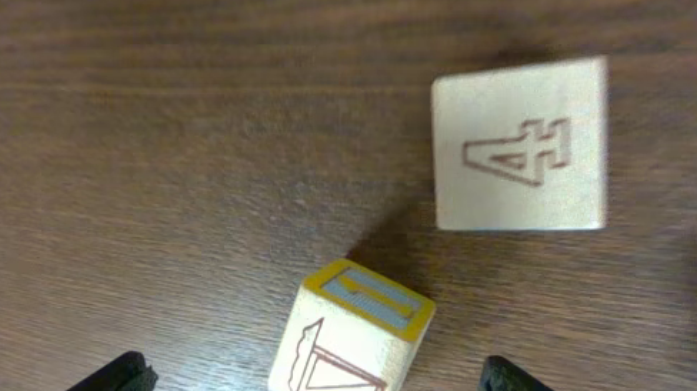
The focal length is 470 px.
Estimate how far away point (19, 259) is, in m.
0.203
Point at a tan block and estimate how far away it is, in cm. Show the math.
Pixel: (359, 321)
Edge pixels: (288, 319), (404, 377)
Size in pixels = sqrt((404 - 288)^2 + (377 - 319)^2) = 130 px
Physical size: about 3.0 cm
Distance = focal length * physical size / size in pixels = 470 * 3.0 / 130 = 10.8 cm
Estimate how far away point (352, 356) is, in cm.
10.7
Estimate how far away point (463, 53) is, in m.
0.117
